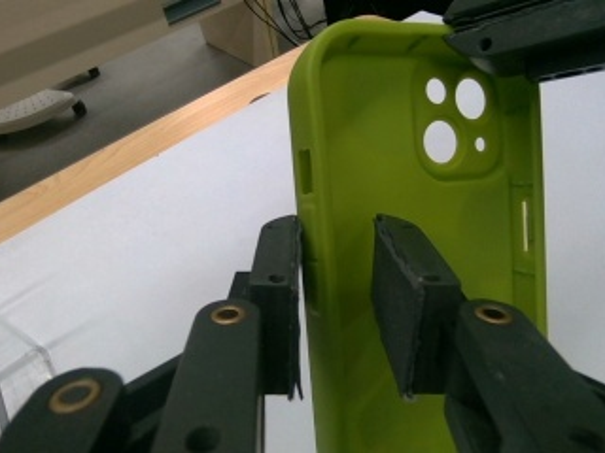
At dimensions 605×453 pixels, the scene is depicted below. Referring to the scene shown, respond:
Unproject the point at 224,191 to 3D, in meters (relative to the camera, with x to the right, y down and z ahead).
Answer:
(-0.069, -0.031, 0.360)

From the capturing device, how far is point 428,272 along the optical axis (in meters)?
0.073

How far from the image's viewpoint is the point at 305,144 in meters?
0.094

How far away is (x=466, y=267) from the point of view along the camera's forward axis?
0.409 ft

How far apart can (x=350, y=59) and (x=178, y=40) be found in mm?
2256

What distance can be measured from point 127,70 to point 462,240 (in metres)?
2.137

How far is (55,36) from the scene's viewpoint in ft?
3.872

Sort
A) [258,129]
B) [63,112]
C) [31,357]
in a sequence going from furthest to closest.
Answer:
[63,112]
[258,129]
[31,357]

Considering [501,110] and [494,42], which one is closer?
[494,42]

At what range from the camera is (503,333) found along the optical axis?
63mm

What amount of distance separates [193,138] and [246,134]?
0.056 m

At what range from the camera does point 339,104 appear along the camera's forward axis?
10.3 cm

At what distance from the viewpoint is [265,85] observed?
0.511 metres

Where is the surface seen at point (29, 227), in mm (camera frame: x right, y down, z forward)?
(-266, 1, 392)

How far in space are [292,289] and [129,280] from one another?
270 millimetres

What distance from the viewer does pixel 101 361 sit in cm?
26.5

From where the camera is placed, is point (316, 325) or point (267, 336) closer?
point (267, 336)

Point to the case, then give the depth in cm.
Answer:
(450,227), 12.2 cm
